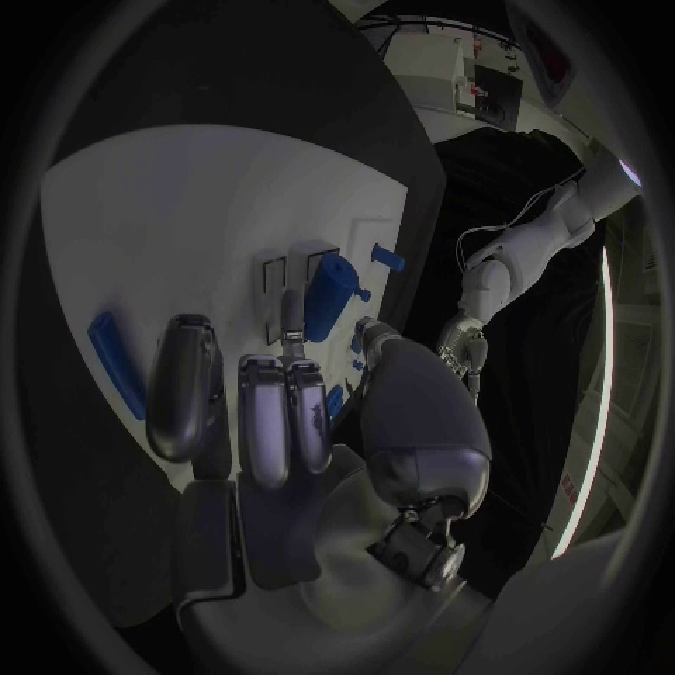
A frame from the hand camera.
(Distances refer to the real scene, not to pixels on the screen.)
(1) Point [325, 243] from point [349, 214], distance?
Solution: 46 mm
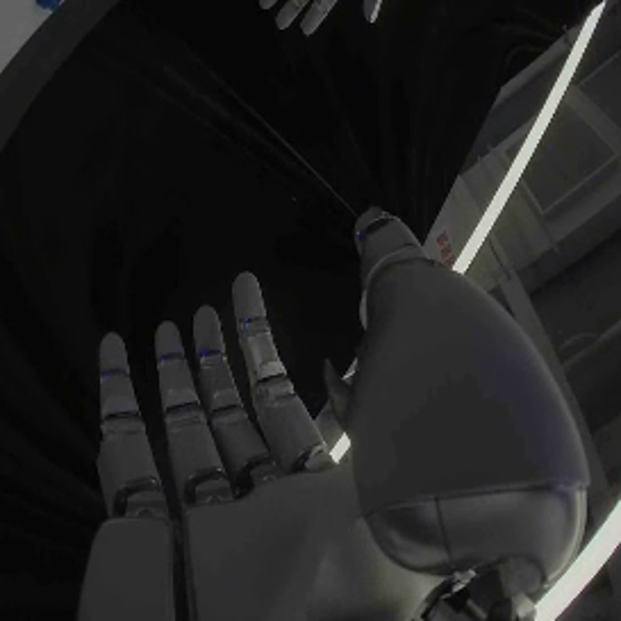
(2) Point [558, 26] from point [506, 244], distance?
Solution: 1466 mm
